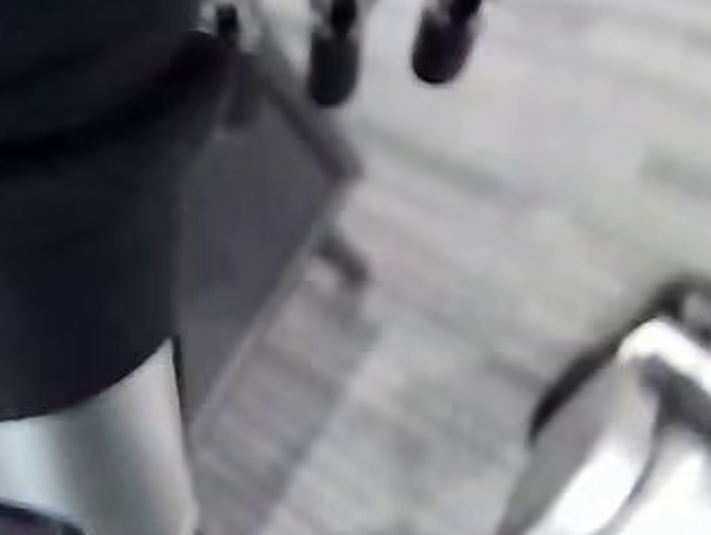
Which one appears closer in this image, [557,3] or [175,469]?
[175,469]

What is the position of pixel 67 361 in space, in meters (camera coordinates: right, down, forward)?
(-0.032, 0.010, 0.072)

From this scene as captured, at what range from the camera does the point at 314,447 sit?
64.7 centimetres

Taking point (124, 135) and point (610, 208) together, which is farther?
point (610, 208)

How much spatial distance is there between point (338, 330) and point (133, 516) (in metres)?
0.57

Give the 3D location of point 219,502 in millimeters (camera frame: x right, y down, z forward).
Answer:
(-134, 228, 667)

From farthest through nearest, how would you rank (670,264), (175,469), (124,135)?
(670,264)
(175,469)
(124,135)

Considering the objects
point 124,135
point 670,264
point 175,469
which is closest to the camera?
point 124,135

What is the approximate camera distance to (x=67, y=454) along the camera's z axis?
7.6 cm

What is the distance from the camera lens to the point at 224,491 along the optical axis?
2.190 feet

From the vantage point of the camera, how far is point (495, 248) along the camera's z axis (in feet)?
2.07

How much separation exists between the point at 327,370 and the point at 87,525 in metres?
0.58

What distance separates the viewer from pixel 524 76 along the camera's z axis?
651 millimetres

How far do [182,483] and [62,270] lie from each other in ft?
0.14

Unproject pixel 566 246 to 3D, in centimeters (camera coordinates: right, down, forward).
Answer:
(18.5, -2.0, 61.5)

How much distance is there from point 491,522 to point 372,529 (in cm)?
10.3

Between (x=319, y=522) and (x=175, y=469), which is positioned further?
(x=319, y=522)

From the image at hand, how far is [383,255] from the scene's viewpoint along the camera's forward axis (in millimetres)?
661

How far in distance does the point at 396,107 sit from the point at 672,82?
25.0 centimetres

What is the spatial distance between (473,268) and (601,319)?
0.11 metres

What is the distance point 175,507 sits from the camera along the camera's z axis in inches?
3.69

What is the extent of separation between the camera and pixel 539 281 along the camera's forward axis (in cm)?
61.7

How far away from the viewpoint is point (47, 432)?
0.242 feet
